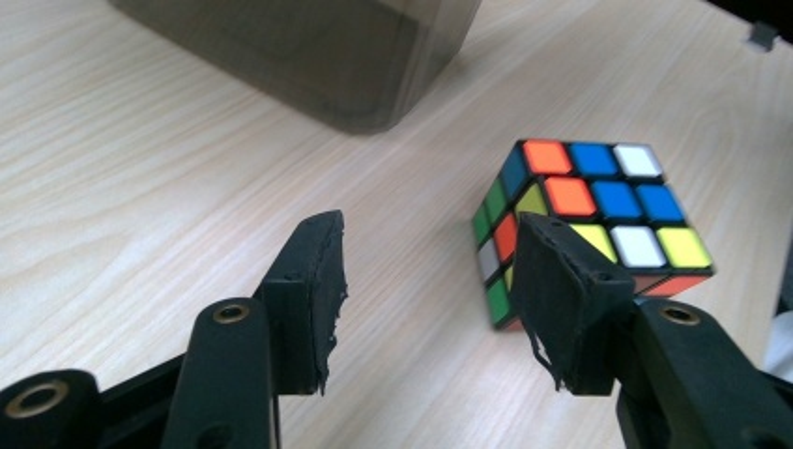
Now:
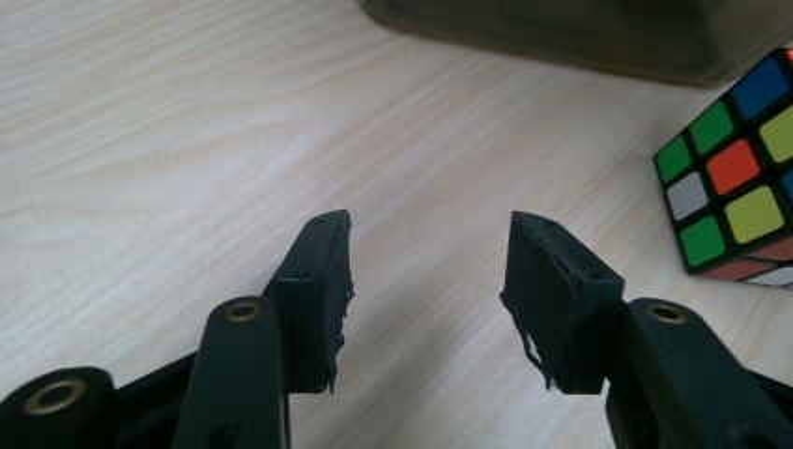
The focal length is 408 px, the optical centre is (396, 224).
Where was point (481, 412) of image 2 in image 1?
out of view
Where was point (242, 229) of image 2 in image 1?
[59, 348]
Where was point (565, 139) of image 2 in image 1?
[390, 214]
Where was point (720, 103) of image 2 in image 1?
[498, 182]
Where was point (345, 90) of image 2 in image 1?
[177, 193]
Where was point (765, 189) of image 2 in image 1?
hidden
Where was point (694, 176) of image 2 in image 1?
[491, 242]
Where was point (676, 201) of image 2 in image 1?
[483, 262]
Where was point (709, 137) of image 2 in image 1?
[495, 209]
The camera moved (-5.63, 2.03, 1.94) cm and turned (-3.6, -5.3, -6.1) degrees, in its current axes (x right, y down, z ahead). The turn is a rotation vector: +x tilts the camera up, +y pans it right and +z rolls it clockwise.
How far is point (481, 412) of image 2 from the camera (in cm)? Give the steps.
Match in image 1: out of view, so can't triangulate
Depth: about 11.9 cm
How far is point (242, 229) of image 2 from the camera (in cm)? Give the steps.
Match in image 1: (59, 348)
Lens distortion: small
With the camera's turn undone = (59, 348) rotated by (3.6, 5.3, 6.1) degrees = (113, 282)
Shift in x = 113 - 242 = -129 px
Pixels from centre = 113 - 396 = -283 px
Depth = (focal length * move right - pixels from centre * move ahead) / shift = (408 * (-5.63) - (-283) * 1.94) / (-129) = (-2297.04 - (-549.02)) / (-129) = -1748.02 / (-129) = 13.6 cm
